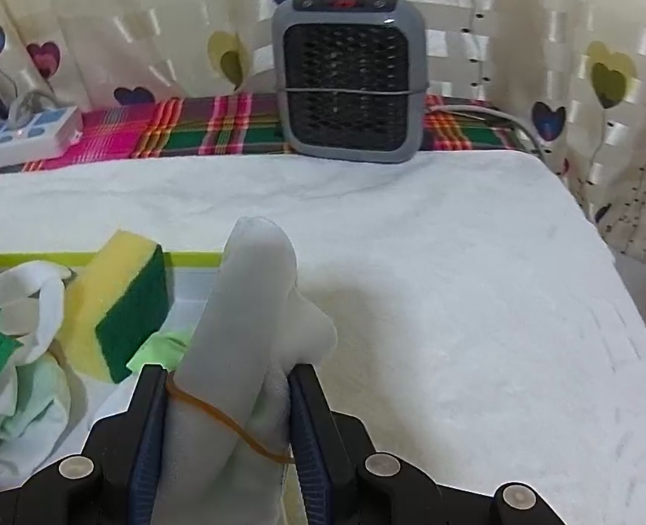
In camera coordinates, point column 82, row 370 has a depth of 20 centimeters.
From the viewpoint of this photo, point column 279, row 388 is 11 centimeters away.
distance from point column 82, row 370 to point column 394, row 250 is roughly 19 centimeters
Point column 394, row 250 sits 28 centimeters from the camera.
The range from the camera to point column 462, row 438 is 19 centimeters.
